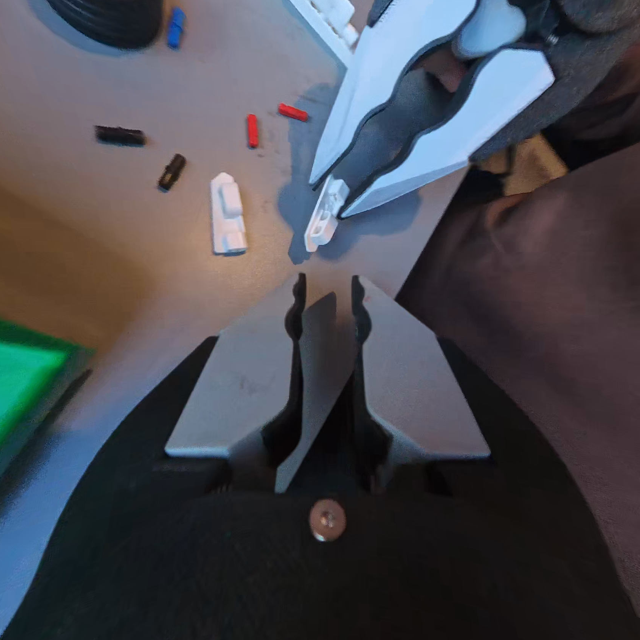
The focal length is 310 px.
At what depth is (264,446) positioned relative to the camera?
70mm

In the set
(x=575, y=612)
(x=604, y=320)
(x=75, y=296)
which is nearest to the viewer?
(x=575, y=612)

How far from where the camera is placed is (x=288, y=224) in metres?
0.16

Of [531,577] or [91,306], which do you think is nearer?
[531,577]

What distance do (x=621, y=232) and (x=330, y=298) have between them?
0.543 ft

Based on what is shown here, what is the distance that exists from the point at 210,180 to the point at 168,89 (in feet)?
0.14

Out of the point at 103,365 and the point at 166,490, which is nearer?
the point at 166,490

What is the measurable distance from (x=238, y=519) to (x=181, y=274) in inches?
4.34

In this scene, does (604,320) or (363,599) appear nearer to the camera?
(363,599)

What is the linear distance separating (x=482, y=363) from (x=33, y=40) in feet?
0.83

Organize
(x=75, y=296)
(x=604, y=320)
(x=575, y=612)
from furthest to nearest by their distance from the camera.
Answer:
(x=604, y=320) > (x=75, y=296) > (x=575, y=612)

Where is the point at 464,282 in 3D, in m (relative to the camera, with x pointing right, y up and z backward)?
(0.098, 0.026, -0.201)

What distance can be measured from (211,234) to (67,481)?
0.11 m

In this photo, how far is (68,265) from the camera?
119 millimetres

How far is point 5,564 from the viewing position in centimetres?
11.0

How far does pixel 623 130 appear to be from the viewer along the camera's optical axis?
23.8 centimetres

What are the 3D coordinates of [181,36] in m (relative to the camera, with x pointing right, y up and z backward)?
(-0.065, 0.133, -0.139)

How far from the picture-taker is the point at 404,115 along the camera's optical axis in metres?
0.20

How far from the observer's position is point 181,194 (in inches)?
5.41

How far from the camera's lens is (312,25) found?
0.551 ft

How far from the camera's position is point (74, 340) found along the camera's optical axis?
4.72 inches

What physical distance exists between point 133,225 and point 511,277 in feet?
0.68

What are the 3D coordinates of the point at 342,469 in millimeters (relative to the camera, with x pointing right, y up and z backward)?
(12, -77, -163)
